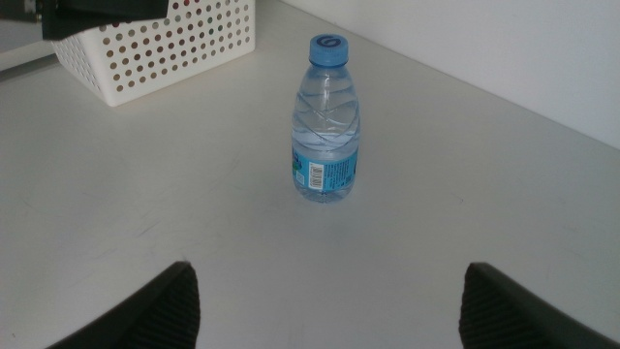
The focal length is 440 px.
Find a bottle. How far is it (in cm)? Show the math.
Position in the image: (325, 126)
Edge pixels: (293, 117), (359, 117)
Size in the image = 359 - 293 = 66 px
True size ~ 6.1 cm
Depth = focal length * true size / size in the image = 440 * 6.1 / 66 = 40.7 cm
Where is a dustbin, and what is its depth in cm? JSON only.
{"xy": [166, 48], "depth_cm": 56.5}
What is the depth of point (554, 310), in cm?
9.0
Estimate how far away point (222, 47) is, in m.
0.64
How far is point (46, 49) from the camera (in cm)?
65.7
